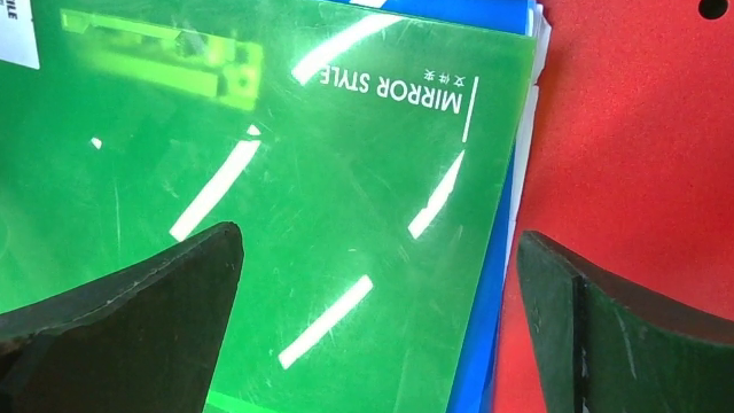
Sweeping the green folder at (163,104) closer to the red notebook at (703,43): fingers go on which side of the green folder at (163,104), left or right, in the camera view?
left
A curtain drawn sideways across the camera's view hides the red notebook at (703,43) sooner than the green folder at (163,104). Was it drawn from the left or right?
right
